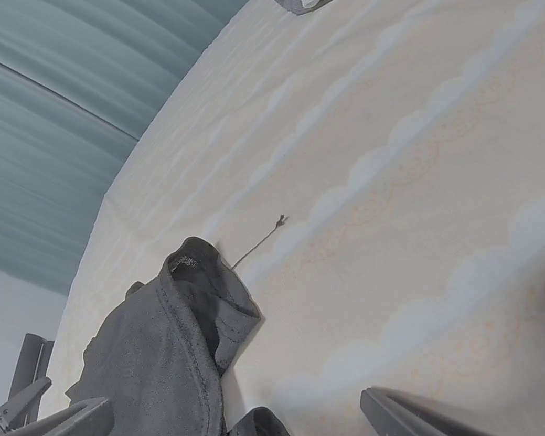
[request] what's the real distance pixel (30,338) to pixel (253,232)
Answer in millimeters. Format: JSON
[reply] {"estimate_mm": 2437}
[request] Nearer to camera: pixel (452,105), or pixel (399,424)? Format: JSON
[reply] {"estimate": "pixel (399,424)"}
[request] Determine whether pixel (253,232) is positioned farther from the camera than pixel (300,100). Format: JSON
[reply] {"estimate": false}
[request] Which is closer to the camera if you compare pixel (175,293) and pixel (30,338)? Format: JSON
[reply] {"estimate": "pixel (175,293)"}
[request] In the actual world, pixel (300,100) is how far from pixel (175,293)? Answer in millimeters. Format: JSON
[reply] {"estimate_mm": 176}
